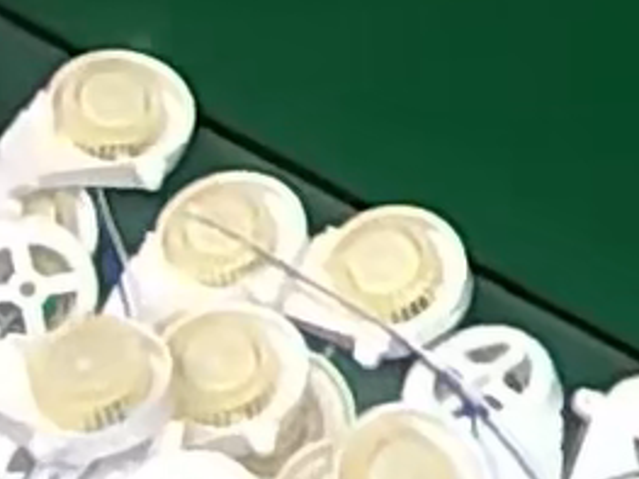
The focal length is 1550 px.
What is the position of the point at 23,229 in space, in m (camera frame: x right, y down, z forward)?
(-0.086, -0.003, 0.444)

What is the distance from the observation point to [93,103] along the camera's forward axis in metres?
0.473

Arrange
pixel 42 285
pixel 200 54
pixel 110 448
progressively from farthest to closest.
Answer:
pixel 200 54
pixel 42 285
pixel 110 448

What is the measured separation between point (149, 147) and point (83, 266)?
49mm

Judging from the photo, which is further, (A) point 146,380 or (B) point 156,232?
(B) point 156,232

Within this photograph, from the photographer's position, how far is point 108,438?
39.9 centimetres

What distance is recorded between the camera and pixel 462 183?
21.18 inches

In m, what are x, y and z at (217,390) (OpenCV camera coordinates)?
(-0.028, 0.041, 0.424)

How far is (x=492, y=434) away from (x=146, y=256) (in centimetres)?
11.6

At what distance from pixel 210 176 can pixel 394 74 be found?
9.4 centimetres

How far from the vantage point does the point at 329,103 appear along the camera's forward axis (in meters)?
0.538

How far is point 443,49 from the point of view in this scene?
0.539 meters

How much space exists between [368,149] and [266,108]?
0.038m

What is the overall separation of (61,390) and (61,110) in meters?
0.104

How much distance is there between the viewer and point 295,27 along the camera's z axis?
1.763ft

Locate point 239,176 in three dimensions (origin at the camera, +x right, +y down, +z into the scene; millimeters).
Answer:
(-25, -19, 475)

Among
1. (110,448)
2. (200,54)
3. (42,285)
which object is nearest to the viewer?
(110,448)

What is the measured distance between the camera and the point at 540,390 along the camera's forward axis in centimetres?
43.5

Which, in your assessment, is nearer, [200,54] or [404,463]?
[404,463]

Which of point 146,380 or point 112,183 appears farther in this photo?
point 112,183

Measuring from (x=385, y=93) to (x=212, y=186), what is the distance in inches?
3.64

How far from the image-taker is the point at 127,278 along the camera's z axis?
454 millimetres

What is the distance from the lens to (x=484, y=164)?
0.538m
